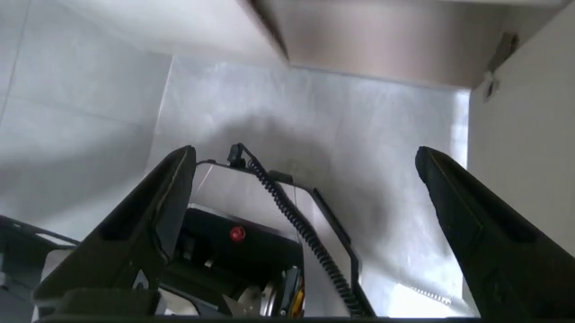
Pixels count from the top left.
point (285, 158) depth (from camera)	773 millimeters
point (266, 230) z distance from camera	539 millimeters
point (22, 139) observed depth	609 millimeters
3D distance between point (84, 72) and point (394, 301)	902 millimeters
